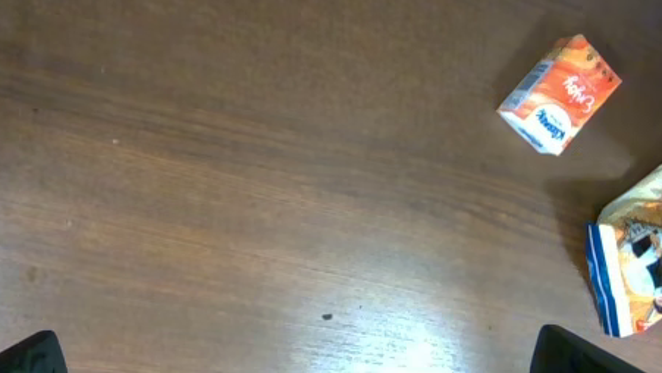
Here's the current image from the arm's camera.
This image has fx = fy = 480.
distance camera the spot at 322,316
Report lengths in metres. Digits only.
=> 0.38
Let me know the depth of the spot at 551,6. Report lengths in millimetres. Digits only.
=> 375
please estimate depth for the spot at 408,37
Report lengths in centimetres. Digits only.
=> 35
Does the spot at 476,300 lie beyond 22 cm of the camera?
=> yep
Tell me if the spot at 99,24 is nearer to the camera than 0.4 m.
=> yep
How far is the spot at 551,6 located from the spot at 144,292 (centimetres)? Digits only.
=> 37
